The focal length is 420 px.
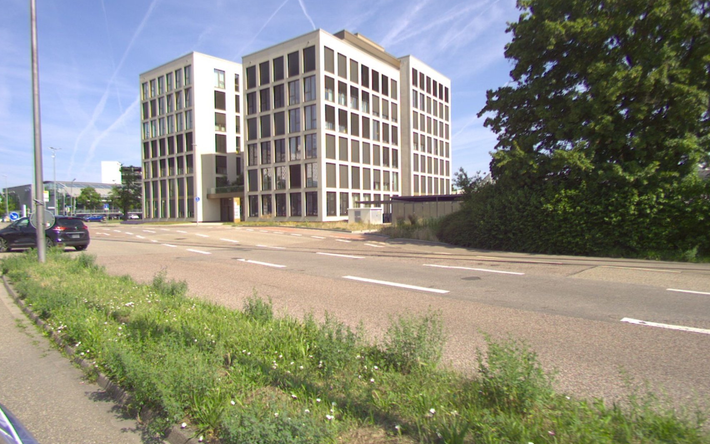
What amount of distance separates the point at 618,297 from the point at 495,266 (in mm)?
4989

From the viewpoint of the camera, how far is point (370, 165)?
2340 inches

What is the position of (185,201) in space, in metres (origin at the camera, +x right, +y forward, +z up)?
(-27.91, 67.05, 3.32)

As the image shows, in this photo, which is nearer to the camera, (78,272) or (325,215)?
(78,272)

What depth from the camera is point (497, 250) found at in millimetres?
17878

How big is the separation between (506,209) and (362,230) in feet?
47.5

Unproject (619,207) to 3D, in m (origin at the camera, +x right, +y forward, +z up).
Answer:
(9.33, 15.11, 0.50)

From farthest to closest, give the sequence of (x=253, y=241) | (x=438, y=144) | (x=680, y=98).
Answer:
(x=438, y=144)
(x=253, y=241)
(x=680, y=98)

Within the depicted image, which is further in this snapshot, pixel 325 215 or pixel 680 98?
pixel 325 215

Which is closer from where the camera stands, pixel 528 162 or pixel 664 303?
pixel 664 303

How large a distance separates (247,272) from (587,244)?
12.4m

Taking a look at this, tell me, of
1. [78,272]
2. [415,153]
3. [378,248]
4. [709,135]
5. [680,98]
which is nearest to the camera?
[78,272]

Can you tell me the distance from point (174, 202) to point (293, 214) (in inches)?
1068

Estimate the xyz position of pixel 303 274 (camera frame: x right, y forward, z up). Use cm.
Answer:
(-132, 1058, -131)

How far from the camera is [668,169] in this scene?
14382 millimetres

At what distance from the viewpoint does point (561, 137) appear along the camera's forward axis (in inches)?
814

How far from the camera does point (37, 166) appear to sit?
11.5 meters

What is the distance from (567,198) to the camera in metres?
16.3

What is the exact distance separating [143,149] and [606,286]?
8062 cm

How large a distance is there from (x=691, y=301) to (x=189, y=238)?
27.6m

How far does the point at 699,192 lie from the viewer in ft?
45.8

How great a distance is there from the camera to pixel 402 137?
230 ft

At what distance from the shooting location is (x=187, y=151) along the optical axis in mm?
66831
